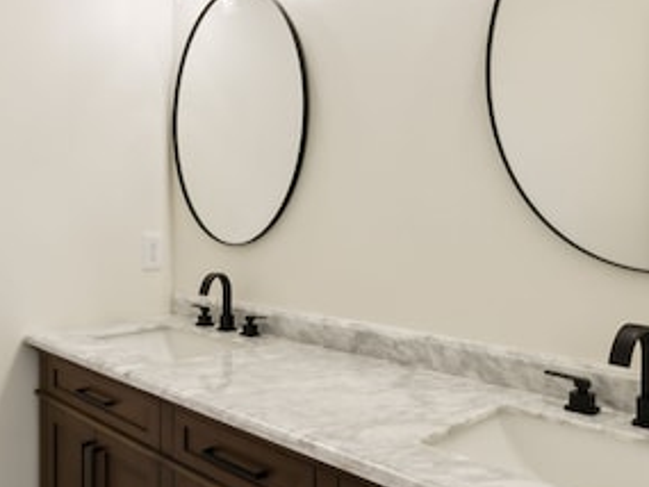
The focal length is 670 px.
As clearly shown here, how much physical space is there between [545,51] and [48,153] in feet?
4.65

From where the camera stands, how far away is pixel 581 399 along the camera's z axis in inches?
54.4

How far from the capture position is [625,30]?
1.39 meters

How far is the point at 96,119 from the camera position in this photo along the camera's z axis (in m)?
2.12

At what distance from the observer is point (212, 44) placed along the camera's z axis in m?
2.19

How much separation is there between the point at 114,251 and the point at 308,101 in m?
0.83

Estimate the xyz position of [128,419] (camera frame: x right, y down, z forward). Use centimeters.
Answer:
(-48, 43, 160)

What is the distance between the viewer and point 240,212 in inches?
84.1

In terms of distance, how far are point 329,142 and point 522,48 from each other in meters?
0.58

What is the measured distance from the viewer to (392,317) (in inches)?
70.5

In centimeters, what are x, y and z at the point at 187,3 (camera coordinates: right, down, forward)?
(-49, -85, 228)

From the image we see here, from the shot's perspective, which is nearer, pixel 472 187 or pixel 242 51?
pixel 472 187

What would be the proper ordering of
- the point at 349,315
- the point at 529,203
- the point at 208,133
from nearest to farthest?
the point at 529,203 → the point at 349,315 → the point at 208,133

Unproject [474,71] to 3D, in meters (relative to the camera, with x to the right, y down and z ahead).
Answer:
(0.33, -0.40, 1.61)

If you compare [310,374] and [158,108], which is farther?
[158,108]

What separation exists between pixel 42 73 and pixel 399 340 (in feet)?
4.34

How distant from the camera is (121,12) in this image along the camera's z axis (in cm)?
218

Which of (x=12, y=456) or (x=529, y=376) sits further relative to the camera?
(x=12, y=456)

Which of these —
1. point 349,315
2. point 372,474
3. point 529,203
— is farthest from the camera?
point 349,315

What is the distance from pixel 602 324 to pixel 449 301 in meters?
0.34

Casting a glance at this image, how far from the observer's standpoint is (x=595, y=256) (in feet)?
4.76

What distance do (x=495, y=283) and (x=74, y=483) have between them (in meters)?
1.25

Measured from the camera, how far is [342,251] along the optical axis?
1.89 m
